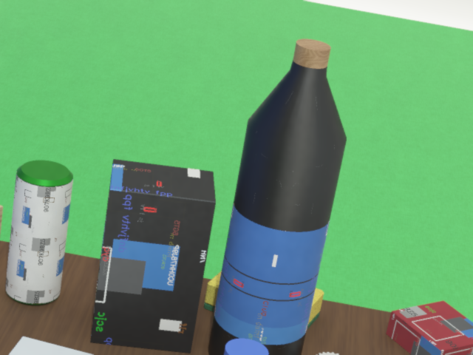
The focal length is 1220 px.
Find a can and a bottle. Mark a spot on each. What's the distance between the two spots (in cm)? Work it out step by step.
Can: at (38, 232), depth ≈ 114.2 cm
Bottle: at (281, 210), depth ≈ 105.1 cm
Offset in the image plane ≈ 22.4 cm
Depth offset = 114.2 - 105.1 = 9.1 cm
Distance = sqrt(offset in the image plane^2 + depth offset^2) = sqrt(22.4^2 + 9.1^2) = 24.2 cm
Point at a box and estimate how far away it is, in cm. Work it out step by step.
Pixel: (153, 256)
Edges: (142, 347), (166, 166)
Size in the image = sqrt((166 - 142)^2 + (347 - 166)^2) = 183 px
True size ≈ 17.1 cm
Depth = focal length * true size / size in the image = 1220 * 17.1 / 183 = 114.0 cm
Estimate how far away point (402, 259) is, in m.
3.231
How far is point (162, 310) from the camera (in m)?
1.124
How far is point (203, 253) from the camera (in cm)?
110.2
